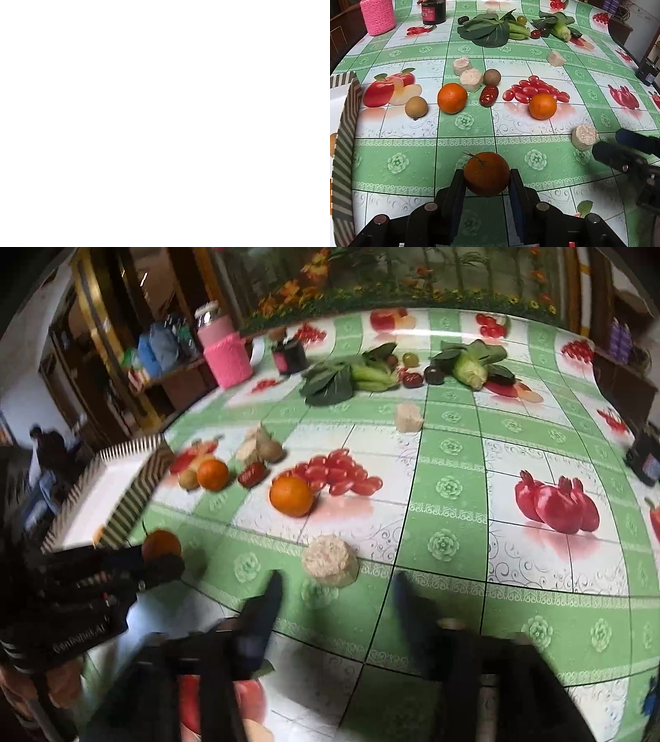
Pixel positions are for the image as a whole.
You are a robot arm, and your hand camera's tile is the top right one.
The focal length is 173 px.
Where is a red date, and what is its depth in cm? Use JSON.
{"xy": [489, 95], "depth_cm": 18.7}
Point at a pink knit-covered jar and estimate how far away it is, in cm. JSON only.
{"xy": [377, 11], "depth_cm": 25.4}
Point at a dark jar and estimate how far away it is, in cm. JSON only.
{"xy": [434, 9], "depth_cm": 29.7}
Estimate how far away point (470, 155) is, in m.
0.159
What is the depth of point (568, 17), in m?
0.339
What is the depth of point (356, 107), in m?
0.168
